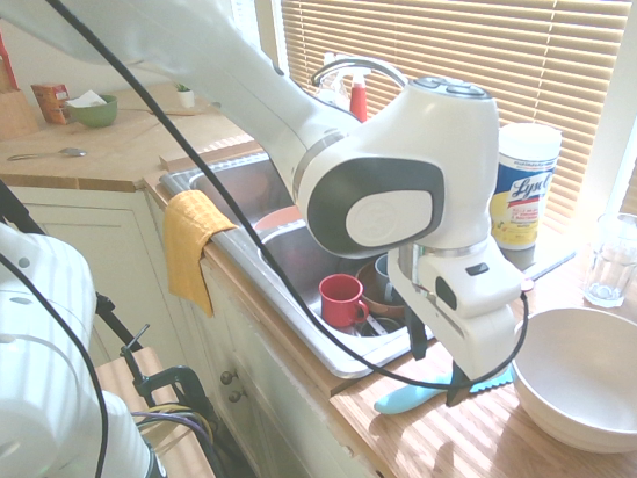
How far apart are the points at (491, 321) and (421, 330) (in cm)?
17.4
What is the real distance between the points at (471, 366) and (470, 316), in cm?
5.5
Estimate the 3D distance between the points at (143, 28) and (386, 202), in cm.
18.0
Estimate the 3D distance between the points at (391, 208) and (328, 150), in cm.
6.5
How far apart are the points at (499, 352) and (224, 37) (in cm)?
34.1
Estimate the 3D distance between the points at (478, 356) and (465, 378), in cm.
9.1
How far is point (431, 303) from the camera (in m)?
0.473
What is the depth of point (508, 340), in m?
0.411
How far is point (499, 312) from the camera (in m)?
0.403
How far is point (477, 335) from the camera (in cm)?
39.5
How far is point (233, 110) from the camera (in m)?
0.377
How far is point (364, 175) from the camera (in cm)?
32.4
